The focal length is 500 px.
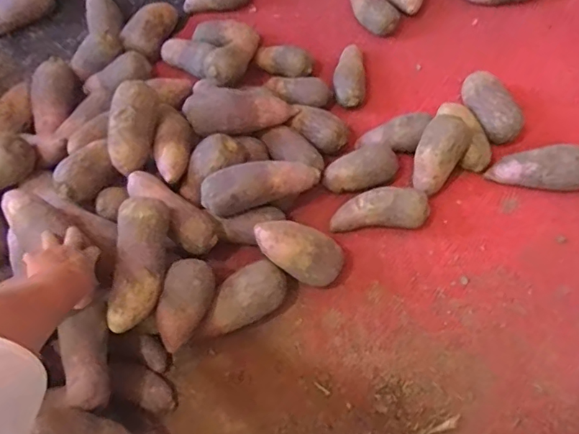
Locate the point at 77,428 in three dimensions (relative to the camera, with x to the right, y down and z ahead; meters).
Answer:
(-0.249, 0.249, 0.599)

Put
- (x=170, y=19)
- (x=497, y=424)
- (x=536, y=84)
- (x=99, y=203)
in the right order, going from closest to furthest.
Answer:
(x=497, y=424) → (x=99, y=203) → (x=536, y=84) → (x=170, y=19)

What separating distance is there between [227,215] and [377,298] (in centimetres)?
28.0

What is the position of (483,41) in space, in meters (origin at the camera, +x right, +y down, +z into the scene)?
(0.396, -0.358, 1.003)

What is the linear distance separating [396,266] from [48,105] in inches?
27.73

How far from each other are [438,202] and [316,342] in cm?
32.6

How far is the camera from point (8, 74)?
1.087m

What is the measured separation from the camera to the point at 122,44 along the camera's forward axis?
3.303 feet

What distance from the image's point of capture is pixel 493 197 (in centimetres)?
86.8

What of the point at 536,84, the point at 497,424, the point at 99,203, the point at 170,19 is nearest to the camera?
the point at 497,424

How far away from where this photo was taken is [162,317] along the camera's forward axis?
2.375 ft

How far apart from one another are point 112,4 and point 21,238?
595 millimetres

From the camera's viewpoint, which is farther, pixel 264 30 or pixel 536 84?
pixel 264 30

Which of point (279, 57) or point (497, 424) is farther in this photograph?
point (279, 57)

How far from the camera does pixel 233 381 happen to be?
77.5 centimetres

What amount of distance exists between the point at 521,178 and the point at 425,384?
380 millimetres

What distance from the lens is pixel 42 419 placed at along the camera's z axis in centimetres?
59.7

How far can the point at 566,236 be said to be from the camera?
81.9 centimetres

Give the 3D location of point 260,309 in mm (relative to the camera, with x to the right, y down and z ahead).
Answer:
(-45, 142, 772)

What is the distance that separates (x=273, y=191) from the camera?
0.801 meters

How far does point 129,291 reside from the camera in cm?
70.3

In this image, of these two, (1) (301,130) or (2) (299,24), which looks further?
(2) (299,24)

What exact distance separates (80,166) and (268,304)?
0.377 meters
